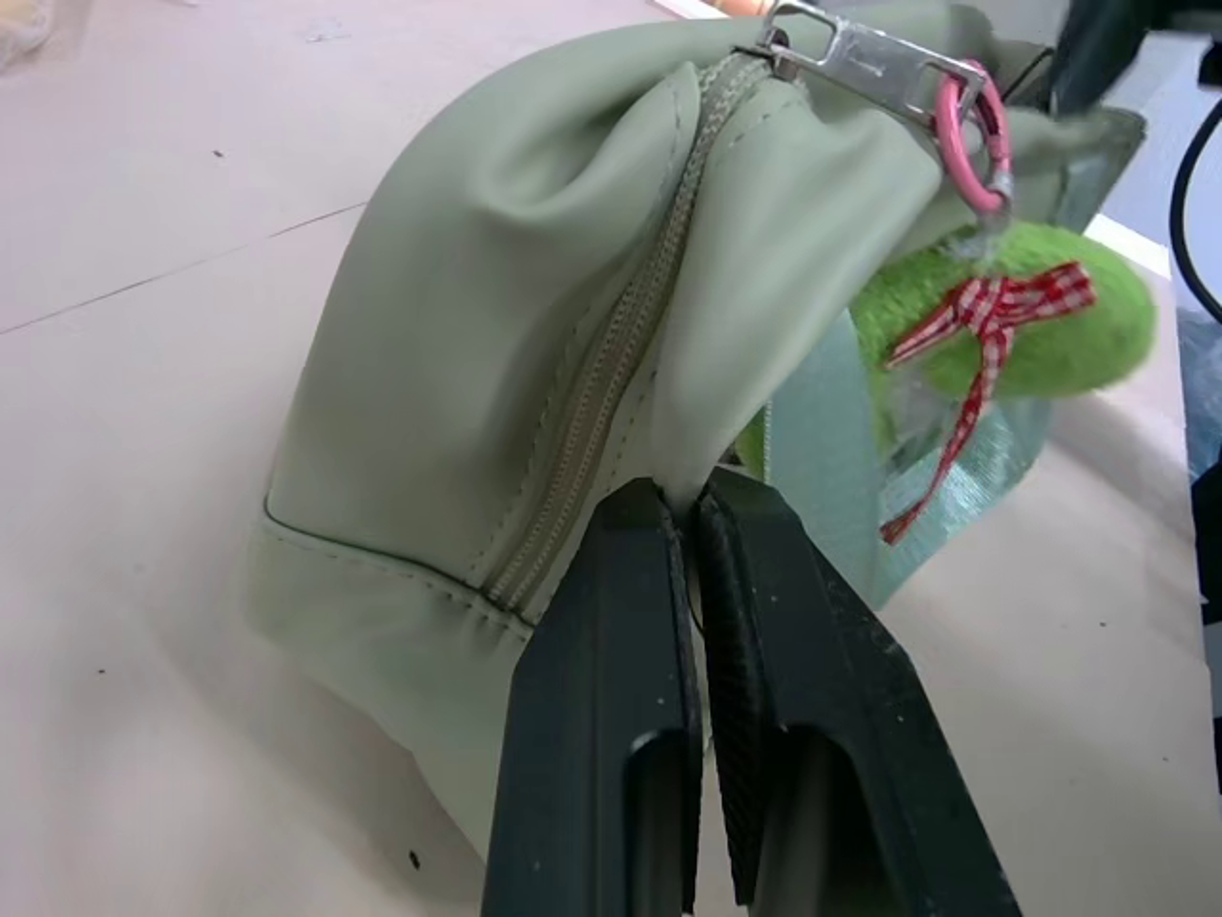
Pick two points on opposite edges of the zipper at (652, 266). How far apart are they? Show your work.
Actual span ≈ 8.9 cm
Edges: (506, 608), (744, 53)
Span in pixels = √((744 - 506)² + (608 - 53)²) = 604 px
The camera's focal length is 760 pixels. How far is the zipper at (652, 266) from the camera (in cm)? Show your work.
Depth = focal length · actual span / span in pixels = 760 · 8.9 / 604 = 11.2 cm
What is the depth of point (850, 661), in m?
0.064
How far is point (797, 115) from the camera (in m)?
0.100
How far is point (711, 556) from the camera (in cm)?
7.8
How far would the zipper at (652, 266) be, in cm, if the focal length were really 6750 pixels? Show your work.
Depth = focal length · actual span / span in pixels = 6750 · 8.9 / 604 = 99.5 cm
